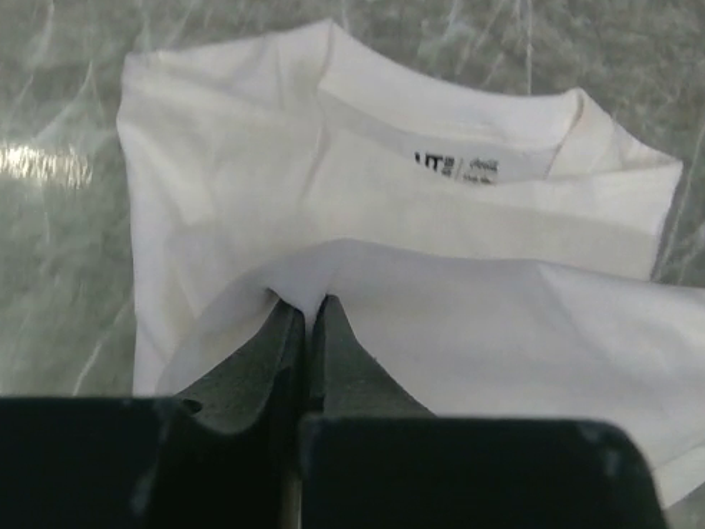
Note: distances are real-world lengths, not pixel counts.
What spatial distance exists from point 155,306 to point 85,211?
0.046 metres

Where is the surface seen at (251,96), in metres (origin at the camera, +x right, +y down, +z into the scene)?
(-0.043, -0.071, 0.234)

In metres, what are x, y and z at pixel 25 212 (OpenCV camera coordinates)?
(-0.124, -0.019, 0.207)

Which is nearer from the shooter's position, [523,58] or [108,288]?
[108,288]

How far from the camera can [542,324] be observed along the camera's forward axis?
25.7 cm

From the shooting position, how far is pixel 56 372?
0.217m

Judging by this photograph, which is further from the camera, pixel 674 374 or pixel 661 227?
pixel 661 227

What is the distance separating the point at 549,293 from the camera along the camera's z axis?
256 mm

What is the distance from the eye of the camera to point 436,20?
0.272 meters

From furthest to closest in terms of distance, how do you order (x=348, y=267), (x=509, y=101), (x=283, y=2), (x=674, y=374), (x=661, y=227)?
(x=661, y=227) → (x=509, y=101) → (x=674, y=374) → (x=283, y=2) → (x=348, y=267)

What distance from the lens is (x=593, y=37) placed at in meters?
0.315

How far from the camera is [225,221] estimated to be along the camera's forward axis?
0.230 m

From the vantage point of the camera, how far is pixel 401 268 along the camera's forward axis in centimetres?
21.7

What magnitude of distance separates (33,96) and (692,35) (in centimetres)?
37.3

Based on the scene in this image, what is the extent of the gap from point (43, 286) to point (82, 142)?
0.057m

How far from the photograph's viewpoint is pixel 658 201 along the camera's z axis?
0.332 metres

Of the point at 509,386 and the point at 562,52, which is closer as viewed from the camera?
the point at 509,386

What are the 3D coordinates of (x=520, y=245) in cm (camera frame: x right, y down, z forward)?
(8.8, -1.0, 29.6)

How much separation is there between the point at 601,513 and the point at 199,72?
0.230 meters

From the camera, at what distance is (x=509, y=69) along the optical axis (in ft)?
0.958

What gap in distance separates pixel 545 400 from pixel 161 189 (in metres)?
0.194

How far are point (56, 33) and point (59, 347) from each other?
0.121 meters

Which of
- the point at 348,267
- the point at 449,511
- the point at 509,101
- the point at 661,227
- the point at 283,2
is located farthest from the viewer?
the point at 661,227
